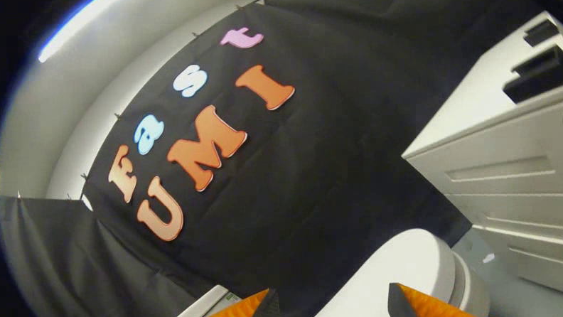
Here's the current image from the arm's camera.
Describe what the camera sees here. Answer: The tilted, wide-angle view shows a black cloth hung up as a backdrop, with colorful letters on it reading "Fast UMI". A white unit with drawer-like panels is on the right, with dark objects on top, and a rounded white object is at the bottom. Orange and black parts of the gripper show along the lower edge.
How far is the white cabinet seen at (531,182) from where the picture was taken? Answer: around 16 cm
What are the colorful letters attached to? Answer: A hanging black cloth
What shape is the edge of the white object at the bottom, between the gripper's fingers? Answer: Rounded
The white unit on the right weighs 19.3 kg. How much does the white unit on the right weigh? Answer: 19.3 kg
